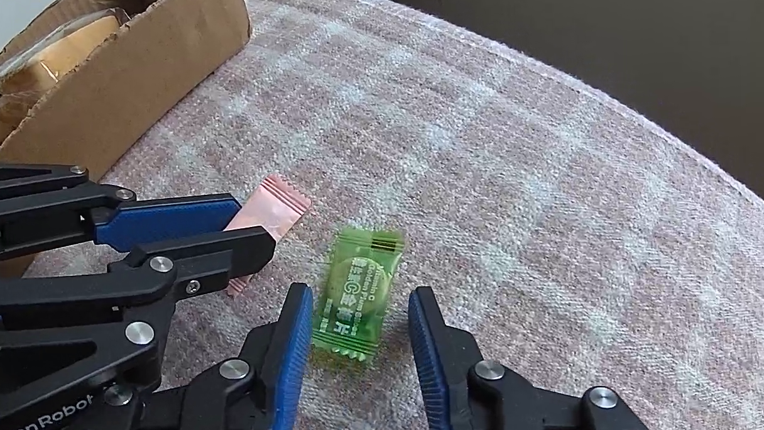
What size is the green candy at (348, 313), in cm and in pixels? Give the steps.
Real size ≈ 5.1 cm
Edges: (335, 365), (371, 228)
Size in the image = √((371 - 335)² + (365 - 228)²) = 142 px
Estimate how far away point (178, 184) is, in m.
0.169
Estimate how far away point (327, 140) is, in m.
0.171
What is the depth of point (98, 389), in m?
0.061
